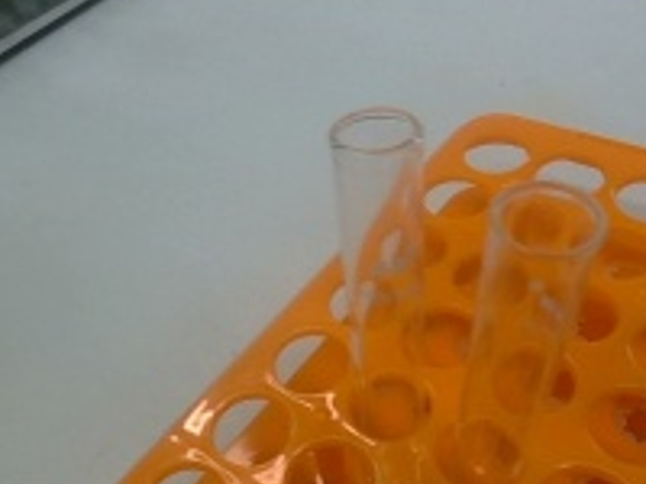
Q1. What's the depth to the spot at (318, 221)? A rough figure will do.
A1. The camera is 28 centimetres from the spot at (318, 221).

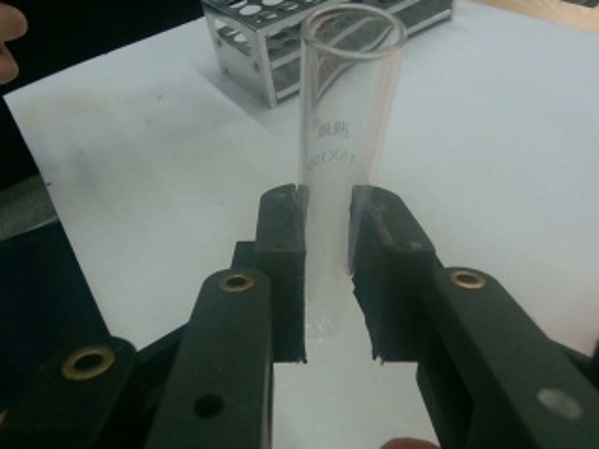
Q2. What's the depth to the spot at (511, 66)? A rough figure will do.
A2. The camera is 37 centimetres from the spot at (511, 66).

